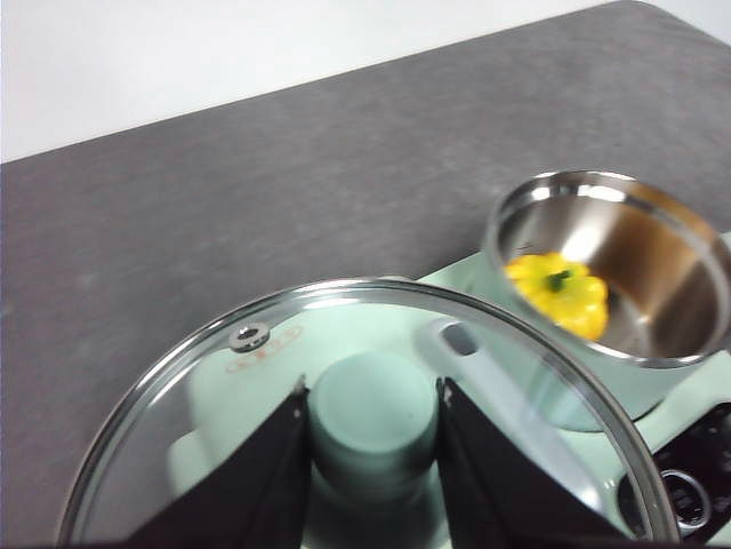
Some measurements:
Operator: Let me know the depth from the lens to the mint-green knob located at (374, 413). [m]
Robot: 0.107m
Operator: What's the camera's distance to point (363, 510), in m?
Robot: 0.112m
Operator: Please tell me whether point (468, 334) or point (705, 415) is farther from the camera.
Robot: Point (705, 415)
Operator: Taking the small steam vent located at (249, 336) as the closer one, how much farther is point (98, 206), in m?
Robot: 0.341m
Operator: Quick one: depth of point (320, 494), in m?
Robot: 0.114m
